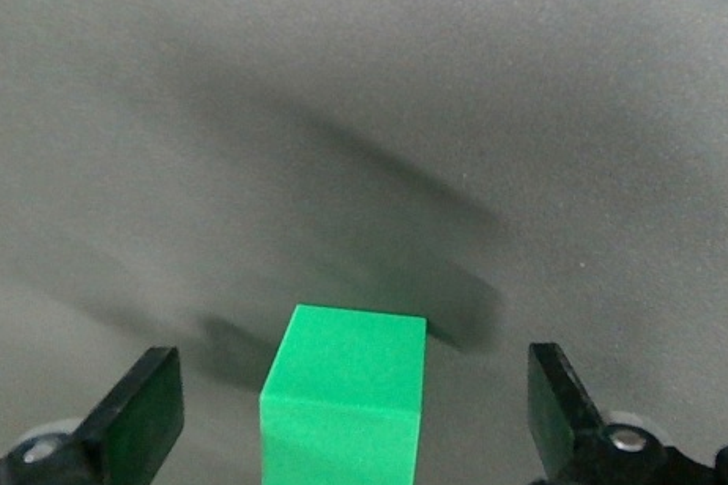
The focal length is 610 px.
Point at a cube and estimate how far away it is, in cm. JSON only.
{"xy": [345, 424], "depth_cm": 13.3}
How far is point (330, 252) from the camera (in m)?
0.153
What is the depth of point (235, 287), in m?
0.159
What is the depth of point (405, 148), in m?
0.141
